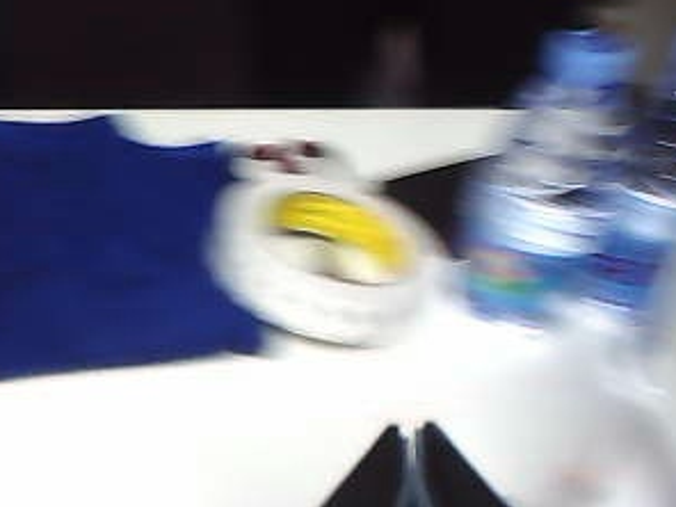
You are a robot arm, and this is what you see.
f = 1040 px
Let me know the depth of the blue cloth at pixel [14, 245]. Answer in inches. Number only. 20.8
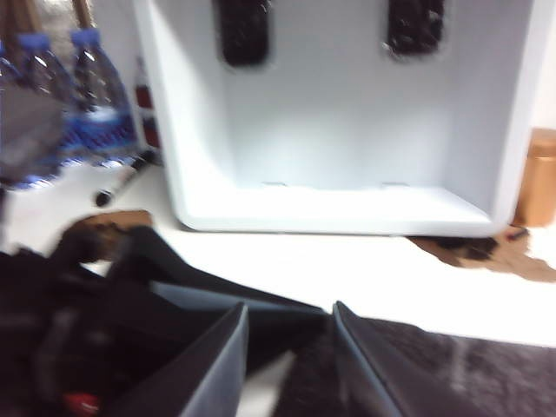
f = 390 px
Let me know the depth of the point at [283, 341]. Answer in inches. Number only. 5.3
